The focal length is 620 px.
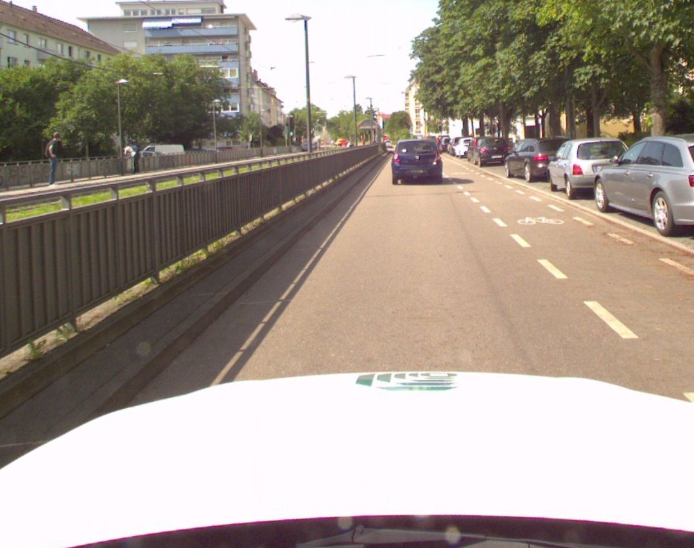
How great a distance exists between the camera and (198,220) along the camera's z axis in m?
7.02

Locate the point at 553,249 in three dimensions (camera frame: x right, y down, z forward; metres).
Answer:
(2.77, -0.32, 8.22)

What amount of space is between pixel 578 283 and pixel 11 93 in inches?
1870

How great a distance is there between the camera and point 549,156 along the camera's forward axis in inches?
620

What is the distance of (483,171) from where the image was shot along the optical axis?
27.4m

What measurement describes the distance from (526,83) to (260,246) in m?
20.8

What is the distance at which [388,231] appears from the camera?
10.2m

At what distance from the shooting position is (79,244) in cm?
455

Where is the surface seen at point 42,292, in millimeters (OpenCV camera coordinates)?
(-1891, 82, 4188)

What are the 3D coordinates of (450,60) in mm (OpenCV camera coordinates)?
(8166, -16365, 46434)

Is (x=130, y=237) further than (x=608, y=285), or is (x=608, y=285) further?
(x=608, y=285)

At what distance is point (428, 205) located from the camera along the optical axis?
45.5 ft

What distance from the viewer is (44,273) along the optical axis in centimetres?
422

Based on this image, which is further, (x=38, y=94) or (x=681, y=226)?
(x=38, y=94)

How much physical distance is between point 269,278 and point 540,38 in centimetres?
2195

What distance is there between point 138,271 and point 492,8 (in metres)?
22.1

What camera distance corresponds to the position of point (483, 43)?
30868mm

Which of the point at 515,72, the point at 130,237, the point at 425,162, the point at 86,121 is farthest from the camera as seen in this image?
the point at 86,121

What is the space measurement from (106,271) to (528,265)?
181 inches

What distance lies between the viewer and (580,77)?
73.5 ft

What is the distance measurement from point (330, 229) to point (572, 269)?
186 inches

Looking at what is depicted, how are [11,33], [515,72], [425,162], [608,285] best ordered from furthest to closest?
[11,33]
[515,72]
[425,162]
[608,285]

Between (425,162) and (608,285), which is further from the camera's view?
(425,162)
